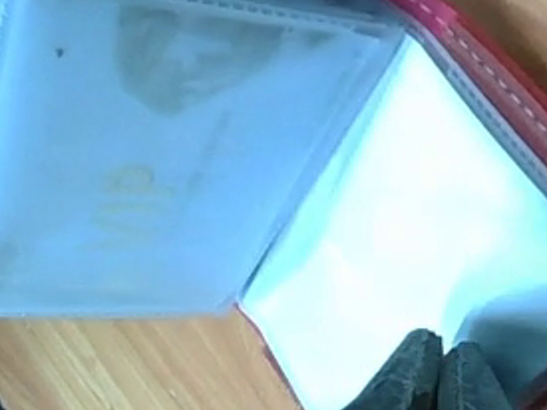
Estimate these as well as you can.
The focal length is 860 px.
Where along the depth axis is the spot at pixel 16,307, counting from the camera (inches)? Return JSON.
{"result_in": 7.2}
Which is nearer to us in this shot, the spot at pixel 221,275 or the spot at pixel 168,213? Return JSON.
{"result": "spot at pixel 168,213"}
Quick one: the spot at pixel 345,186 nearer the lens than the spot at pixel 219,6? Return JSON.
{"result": false}
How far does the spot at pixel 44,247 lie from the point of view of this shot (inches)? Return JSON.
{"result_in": 6.6}
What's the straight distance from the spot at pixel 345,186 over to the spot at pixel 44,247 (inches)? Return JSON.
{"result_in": 2.2}
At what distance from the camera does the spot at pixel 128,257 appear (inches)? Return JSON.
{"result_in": 6.9}
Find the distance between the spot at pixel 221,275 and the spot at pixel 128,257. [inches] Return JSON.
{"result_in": 0.9}
